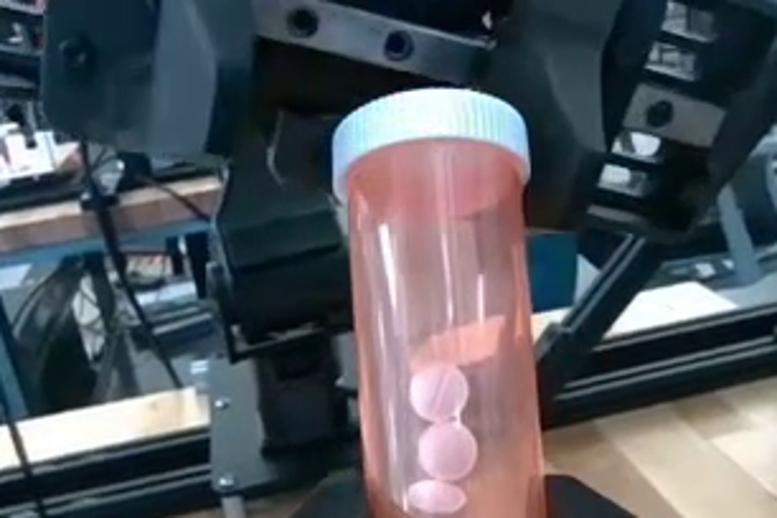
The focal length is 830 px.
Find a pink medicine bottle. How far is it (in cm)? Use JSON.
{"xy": [430, 148], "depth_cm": 10.8}
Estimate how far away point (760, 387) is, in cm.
53.7
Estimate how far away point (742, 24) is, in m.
0.186
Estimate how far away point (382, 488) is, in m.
0.100
